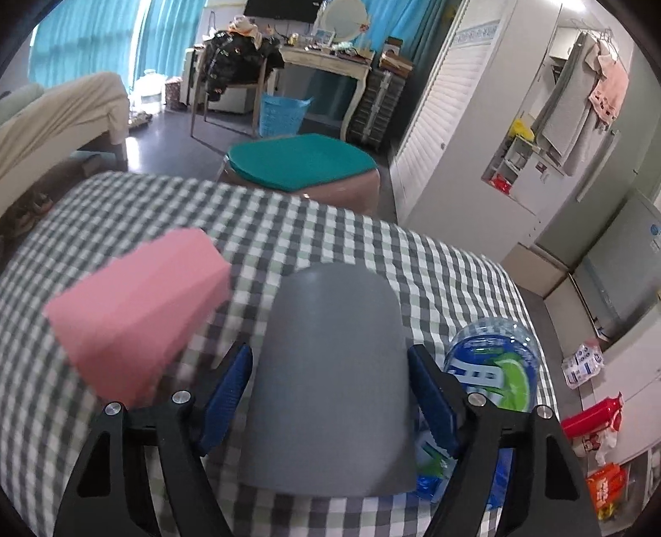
Question: In terms of distance from the camera, does point 525,316 exceed the pink cup at 137,320? Reply YES or NO.
Answer: YES

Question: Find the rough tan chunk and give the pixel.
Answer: There isn't a rough tan chunk in this view.

Question: distance from point 190,351 to the grey cup at 330,374?
Answer: roughly 9.9 centimetres

Question: Could you estimate how far point 212,171 is from the camera?
Answer: roughly 120.7 centimetres

Question: How much is the distance from point 188,276 to point 287,351?
Answer: roughly 6.4 centimetres

